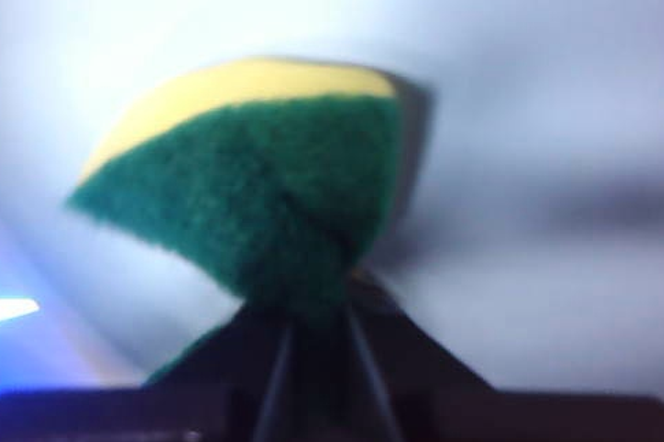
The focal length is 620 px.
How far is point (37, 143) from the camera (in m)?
0.153
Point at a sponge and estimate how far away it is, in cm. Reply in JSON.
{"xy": [251, 166], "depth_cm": 11.9}
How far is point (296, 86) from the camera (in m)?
0.130
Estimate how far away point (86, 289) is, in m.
0.165
